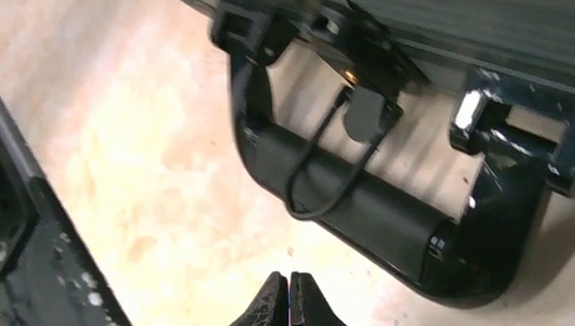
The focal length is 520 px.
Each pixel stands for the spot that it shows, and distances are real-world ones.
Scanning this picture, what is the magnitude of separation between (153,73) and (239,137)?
0.129m

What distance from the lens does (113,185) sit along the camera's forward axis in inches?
12.21

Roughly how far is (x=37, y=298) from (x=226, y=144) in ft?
0.560

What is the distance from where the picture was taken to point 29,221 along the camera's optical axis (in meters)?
0.351

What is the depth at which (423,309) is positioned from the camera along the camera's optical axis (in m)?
0.162

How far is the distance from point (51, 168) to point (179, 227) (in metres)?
0.164

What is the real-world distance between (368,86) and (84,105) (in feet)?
0.865

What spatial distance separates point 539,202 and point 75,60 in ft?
1.212

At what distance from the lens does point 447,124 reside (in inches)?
7.03

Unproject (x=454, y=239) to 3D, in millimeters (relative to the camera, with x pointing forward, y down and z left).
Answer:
(136, 21, -45)

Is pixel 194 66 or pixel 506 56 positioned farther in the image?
pixel 194 66

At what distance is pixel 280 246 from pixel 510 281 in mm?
103

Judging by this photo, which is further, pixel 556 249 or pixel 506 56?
pixel 556 249

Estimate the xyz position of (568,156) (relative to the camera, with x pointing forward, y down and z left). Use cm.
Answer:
(10.5, -0.1, -5.8)

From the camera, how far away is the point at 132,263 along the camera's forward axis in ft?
0.895

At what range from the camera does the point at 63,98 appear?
0.393 metres

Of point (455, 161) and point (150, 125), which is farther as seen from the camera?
point (150, 125)

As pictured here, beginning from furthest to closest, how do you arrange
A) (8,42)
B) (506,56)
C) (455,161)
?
(8,42), (455,161), (506,56)

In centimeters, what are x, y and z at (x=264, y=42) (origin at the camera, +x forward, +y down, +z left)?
(19.1, -4.3, 0.8)

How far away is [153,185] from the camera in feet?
0.930

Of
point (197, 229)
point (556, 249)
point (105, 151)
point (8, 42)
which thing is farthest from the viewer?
point (8, 42)

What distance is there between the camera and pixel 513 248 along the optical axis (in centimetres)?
12.3

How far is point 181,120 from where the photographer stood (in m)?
0.286
